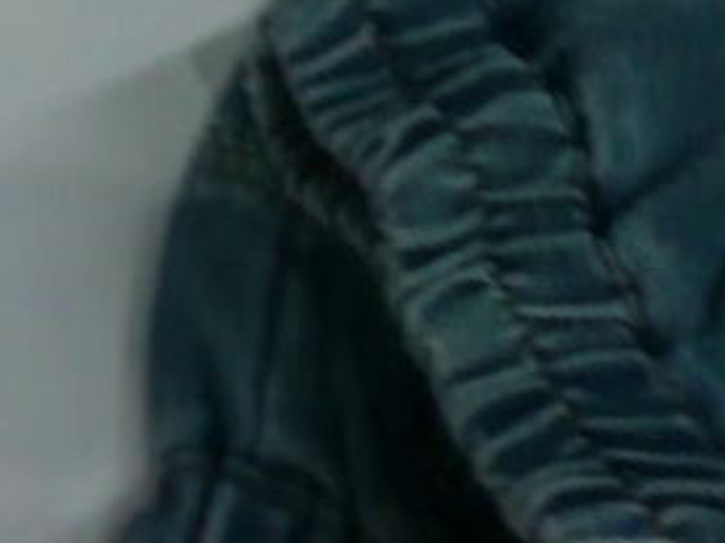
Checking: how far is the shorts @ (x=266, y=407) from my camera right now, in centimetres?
About 26.2 centimetres.
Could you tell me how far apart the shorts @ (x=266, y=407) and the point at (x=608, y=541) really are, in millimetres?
Straight line: 58 millimetres.
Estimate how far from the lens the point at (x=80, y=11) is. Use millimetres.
I'd say 290 millimetres.
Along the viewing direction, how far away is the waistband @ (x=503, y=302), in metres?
Roughly 0.255 metres.
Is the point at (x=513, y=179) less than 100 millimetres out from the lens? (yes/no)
no
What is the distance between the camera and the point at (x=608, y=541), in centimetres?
That's 23.8 centimetres.
